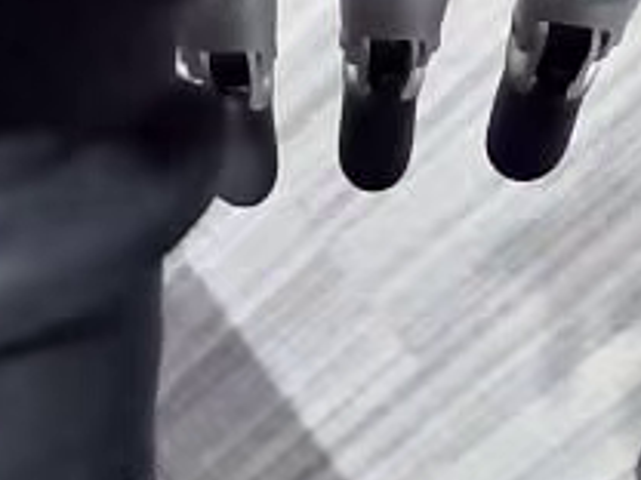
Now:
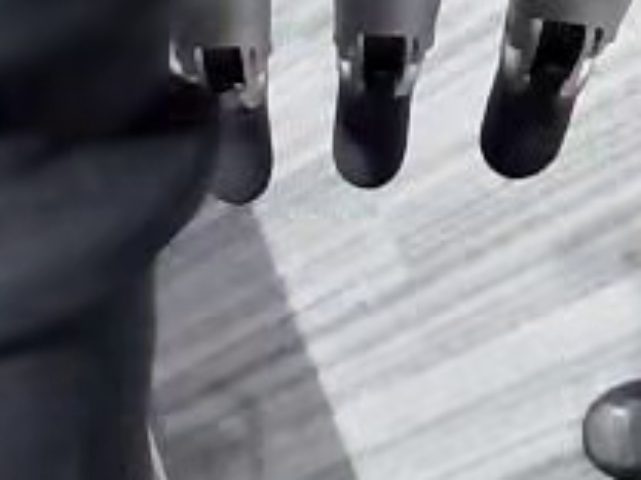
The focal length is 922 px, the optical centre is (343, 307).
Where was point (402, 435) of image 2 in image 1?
out of view
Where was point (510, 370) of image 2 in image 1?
[546, 437]
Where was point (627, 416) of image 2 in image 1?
out of view
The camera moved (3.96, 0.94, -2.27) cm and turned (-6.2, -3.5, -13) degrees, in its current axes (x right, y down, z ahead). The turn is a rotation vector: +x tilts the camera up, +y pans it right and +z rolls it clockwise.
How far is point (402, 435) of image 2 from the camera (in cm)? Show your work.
Match in image 1: out of view, so can't triangulate
Depth ≈ 62.7 cm
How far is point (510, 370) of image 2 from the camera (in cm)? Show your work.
Match in image 1: (546, 437)
Lens distortion: small
Without the rotation = (546, 437) rotated by (6.2, 3.5, 13) degrees = (579, 387)
Parallax in x = 579 − 510 = 69 px
Pixels from centre = 579 − 343 = 236 px
Depth = (focal length × move right − pixels from centre × move ahead) / parallax = (922 × 3.96 − 236 × (-2.27)) / 69 = (3651.12 − (-535.72)) / 69 = 4186.84 / 69 = 60.7 cm
